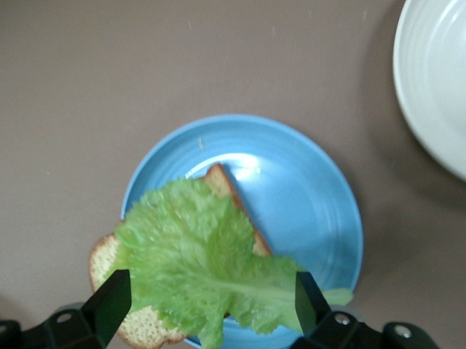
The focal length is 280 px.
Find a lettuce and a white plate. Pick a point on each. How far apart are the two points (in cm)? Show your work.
Lettuce: at (185, 250), depth ≈ 19.8 cm
White plate: at (429, 51), depth ≈ 20.1 cm
Offset across the image ≈ 22.6 cm
Depth offset = 20.1 − 19.8 = 0.3 cm
Distance = √(offset across the image² + depth offset²) = √(22.6² + 0.3²) = 22.6 cm
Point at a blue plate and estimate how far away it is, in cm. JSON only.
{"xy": [296, 195], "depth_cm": 23.2}
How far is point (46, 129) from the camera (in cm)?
28.9
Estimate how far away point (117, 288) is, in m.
0.132
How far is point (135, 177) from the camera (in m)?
0.239
